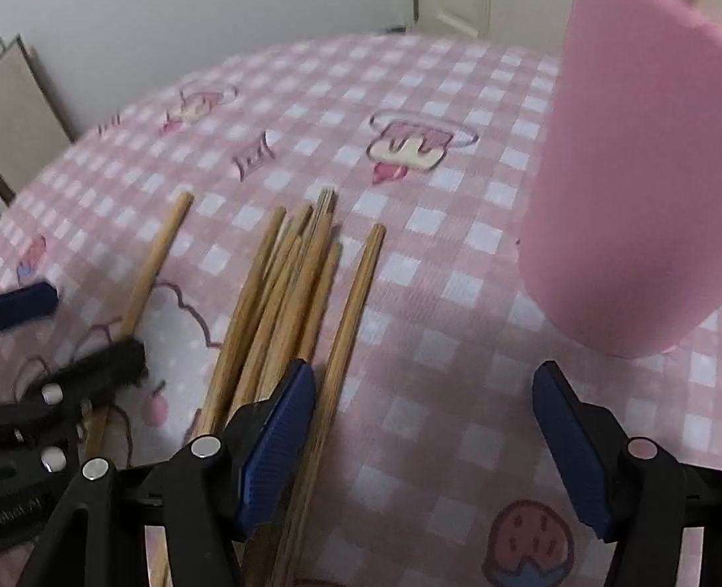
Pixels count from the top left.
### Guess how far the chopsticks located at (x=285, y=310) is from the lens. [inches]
5.6 in

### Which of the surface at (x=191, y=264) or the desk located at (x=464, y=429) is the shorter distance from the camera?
The desk located at (x=464, y=429)

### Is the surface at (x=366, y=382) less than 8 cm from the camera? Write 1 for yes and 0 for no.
0

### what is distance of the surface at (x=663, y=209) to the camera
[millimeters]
67 mm

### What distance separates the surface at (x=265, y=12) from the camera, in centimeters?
118.8 cm

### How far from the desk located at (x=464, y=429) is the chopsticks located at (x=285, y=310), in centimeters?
7.2 cm

